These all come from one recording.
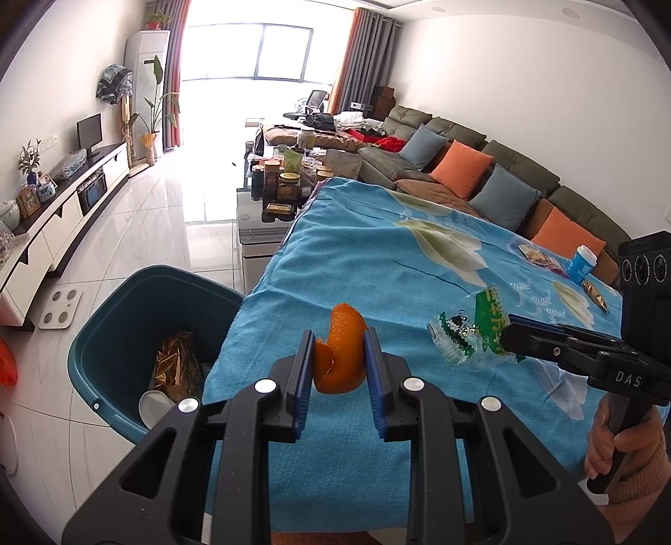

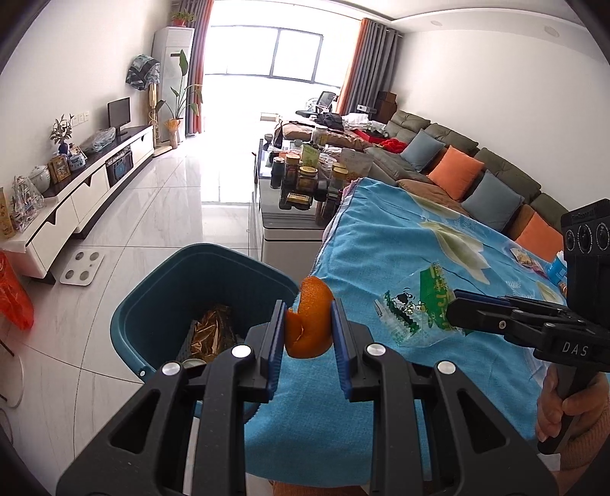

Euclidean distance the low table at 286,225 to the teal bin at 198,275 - 0.582 m
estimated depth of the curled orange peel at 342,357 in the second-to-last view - 0.108 m
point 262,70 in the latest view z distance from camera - 3.727 m
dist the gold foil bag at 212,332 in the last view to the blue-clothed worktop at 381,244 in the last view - 0.267 m
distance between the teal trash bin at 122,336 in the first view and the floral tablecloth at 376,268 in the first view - 0.325 m
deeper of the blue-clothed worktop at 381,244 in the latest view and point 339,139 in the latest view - Point 339,139 in the latest view
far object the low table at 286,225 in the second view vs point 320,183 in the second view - Point 320,183 in the second view
